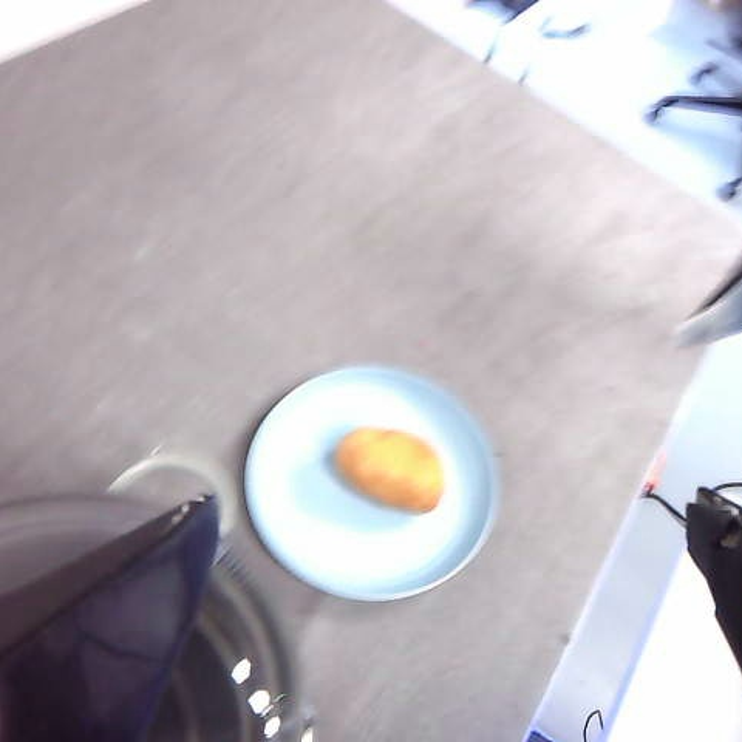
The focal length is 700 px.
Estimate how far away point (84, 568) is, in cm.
8.0
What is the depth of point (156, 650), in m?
0.09
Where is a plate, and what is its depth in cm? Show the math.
Position in the image: (308, 534)
Edges: (284, 397), (457, 569)
Size in pixels = sqrt((457 - 284)**2 + (569 - 397)**2) = 244 px
True size ~ 19.9 cm
Distance from the camera = focal length * true size / size in pixels = 700 * 19.9 / 244 = 57.1 cm
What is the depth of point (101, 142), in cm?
70.2
